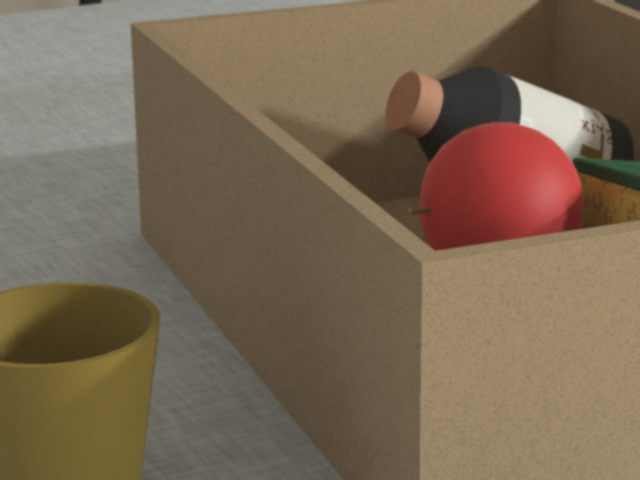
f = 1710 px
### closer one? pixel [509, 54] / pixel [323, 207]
pixel [323, 207]

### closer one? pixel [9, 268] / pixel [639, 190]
pixel [639, 190]

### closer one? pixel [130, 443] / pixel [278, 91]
pixel [130, 443]

